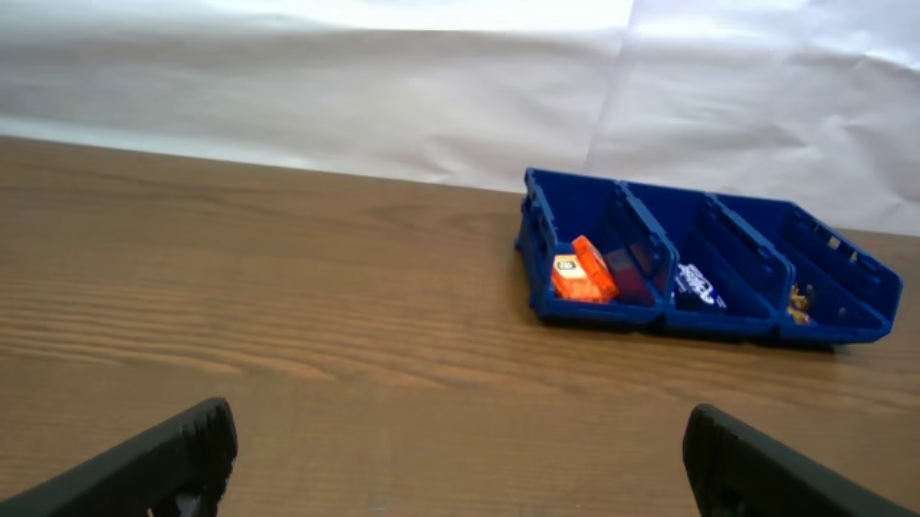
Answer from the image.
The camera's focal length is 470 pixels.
- forward gripper travel left to the blue packet seen at (695, 293) (m): 0.29
- end effector to the blue three-compartment tray seen at (762, 249) axial (m): 0.30
- L/R of the blue packet seen at (695, 293) w.r.t. gripper: right
